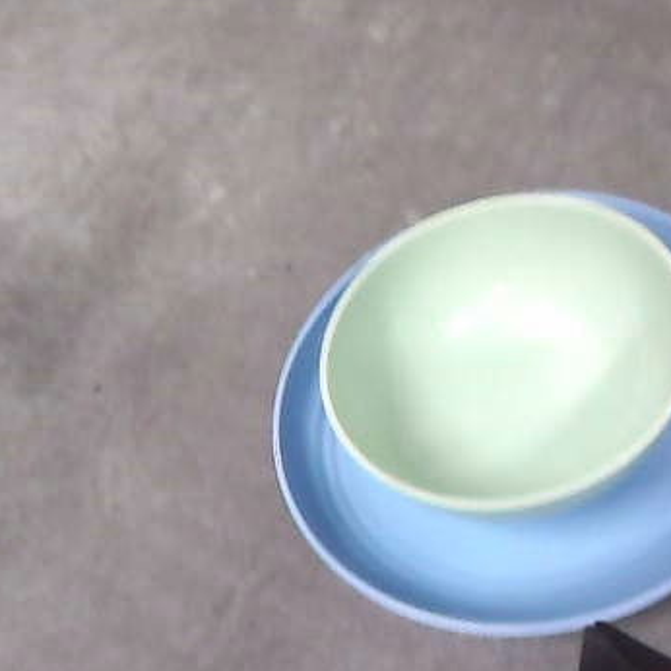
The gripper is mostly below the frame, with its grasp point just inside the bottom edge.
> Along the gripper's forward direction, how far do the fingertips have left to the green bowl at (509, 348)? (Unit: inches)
Approx. 10.9 inches.
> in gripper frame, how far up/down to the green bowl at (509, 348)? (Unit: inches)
Down: 1.2 inches.
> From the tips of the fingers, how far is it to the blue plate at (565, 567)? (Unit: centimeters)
Approx. 24.3 centimeters.
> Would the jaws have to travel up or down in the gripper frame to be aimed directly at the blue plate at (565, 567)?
Down.
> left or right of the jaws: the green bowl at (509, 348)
Right.
